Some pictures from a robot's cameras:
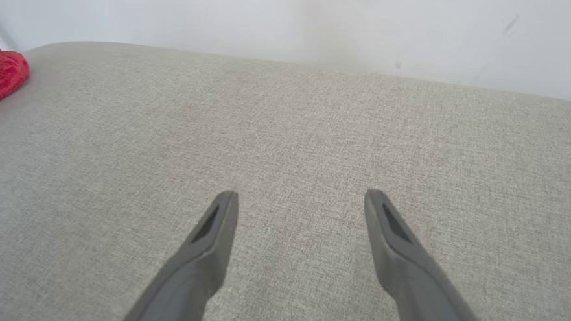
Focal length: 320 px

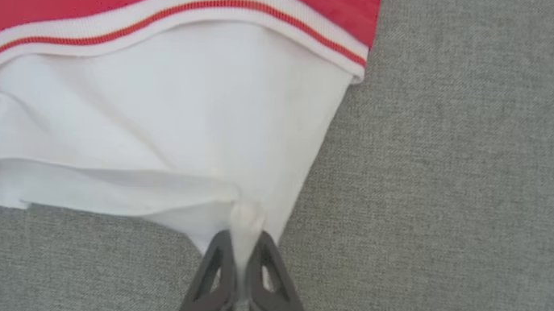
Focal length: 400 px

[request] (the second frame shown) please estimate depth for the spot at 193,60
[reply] The camera sees the spot at 193,60 at a depth of 141 mm.
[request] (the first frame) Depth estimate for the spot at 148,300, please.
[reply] Looking through the camera, the spot at 148,300 is about 67 mm away.
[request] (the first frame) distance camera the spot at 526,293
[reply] The estimated depth of the spot at 526,293 from the camera is 124 mm.
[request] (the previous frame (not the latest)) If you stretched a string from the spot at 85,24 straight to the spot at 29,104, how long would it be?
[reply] The spot at 85,24 and the spot at 29,104 sit about 413 mm from each other.
